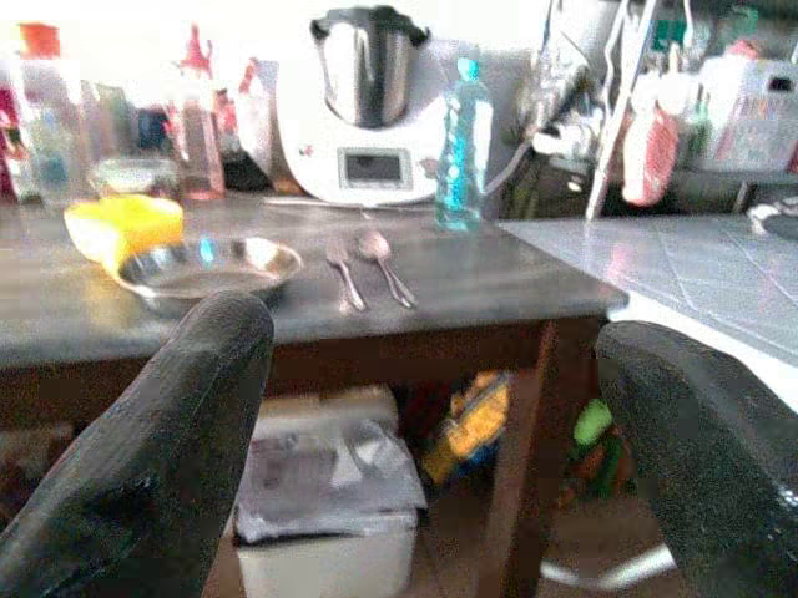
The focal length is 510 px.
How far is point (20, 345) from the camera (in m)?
0.377
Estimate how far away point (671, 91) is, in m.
0.953
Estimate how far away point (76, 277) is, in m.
0.503
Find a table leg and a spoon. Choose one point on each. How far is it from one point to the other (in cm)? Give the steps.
Table leg: at (550, 393), depth ~ 57.7 cm
Spoon: at (372, 246), depth ~ 60.6 cm
Offset in the image plane ~ 26.6 cm
Depth offset = 60.6 - 57.7 = 2.9 cm
Straight-line distance = sqrt(offset in the image plane**2 + depth offset**2) = sqrt(26.6**2 + 2.9**2) = 26.8 cm
